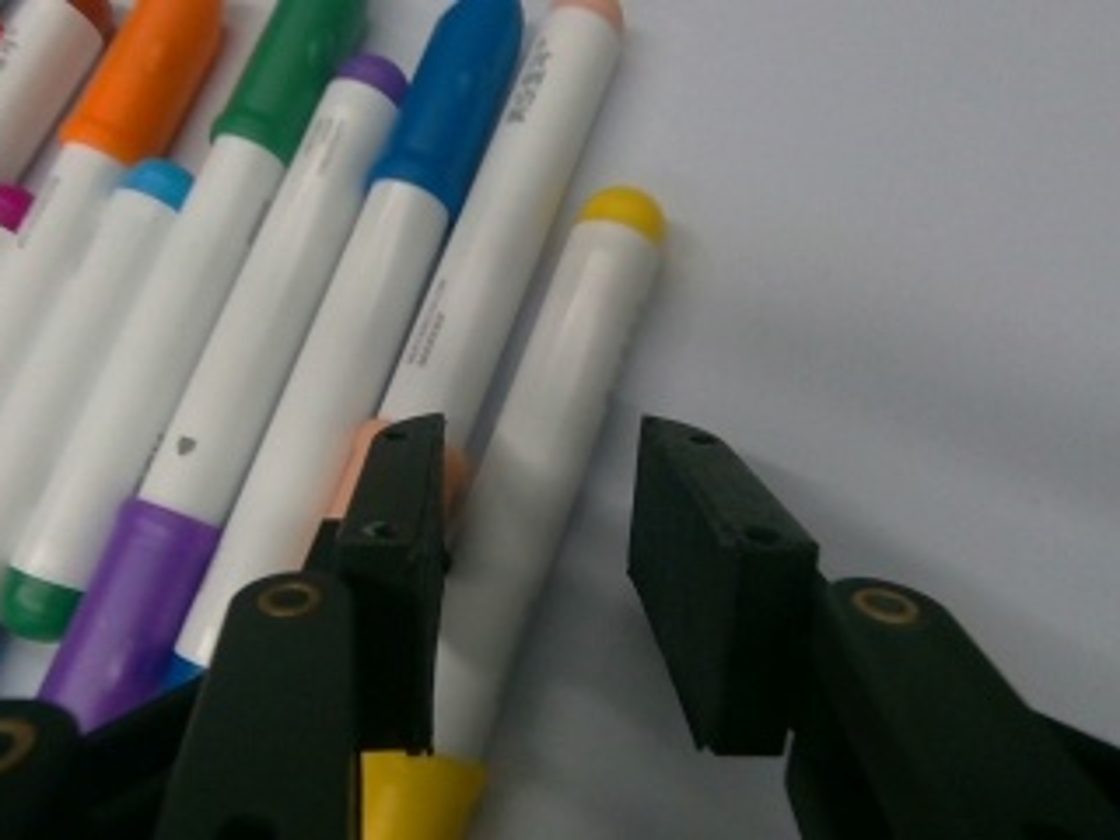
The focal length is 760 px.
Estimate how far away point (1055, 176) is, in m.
0.124
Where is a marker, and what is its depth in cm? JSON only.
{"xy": [47, 568], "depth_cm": 11.8}
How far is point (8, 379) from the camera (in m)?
0.134
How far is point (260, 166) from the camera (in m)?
0.136
